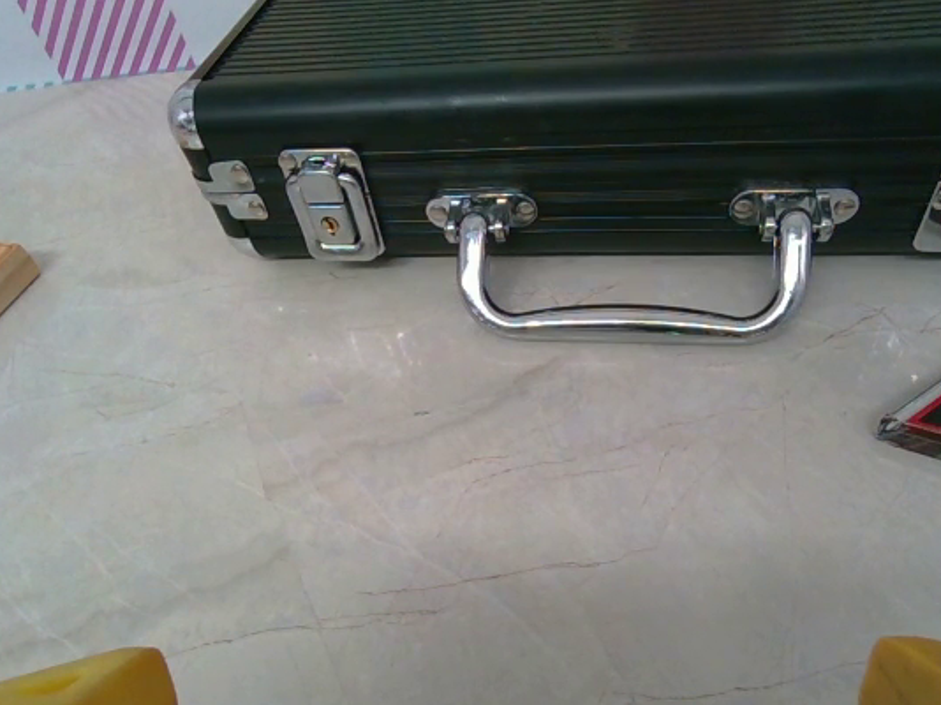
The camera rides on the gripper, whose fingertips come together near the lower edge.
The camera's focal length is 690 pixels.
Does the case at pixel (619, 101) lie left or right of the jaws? right
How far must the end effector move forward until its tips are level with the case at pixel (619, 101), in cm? 14.3 centimetres
